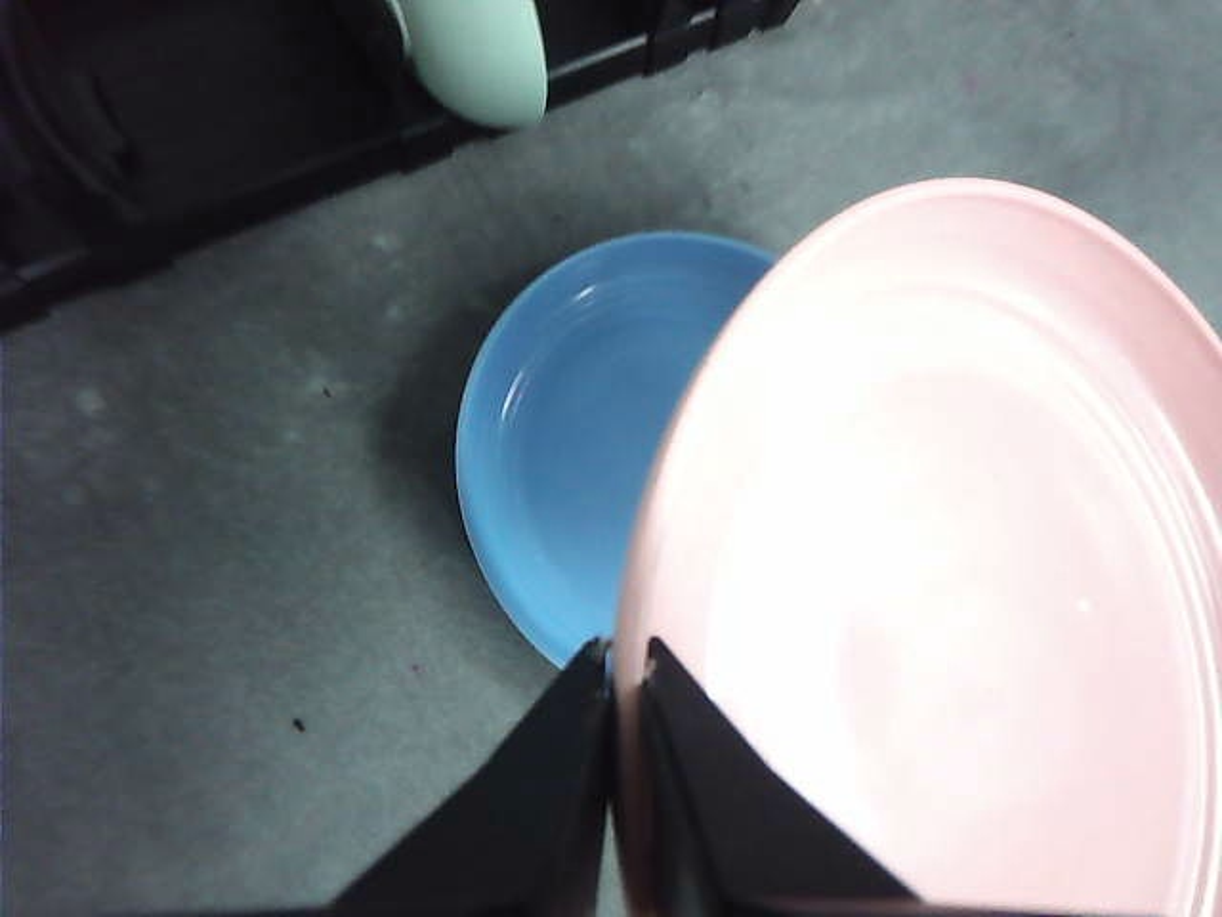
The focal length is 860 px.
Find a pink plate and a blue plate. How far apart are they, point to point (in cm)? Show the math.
Pink plate: at (927, 545), depth ≈ 20.4 cm
Blue plate: at (579, 377), depth ≈ 35.8 cm
Difference in the image plane ≈ 10.5 cm
Depth difference = 35.8 − 20.4 = 15.4 cm
Total distance = √(difference in the image plane² + depth difference²) = √(10.5² + 15.4²) = 18.6 cm
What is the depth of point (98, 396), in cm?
31.3
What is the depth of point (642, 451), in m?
0.364
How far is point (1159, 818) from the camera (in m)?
0.215
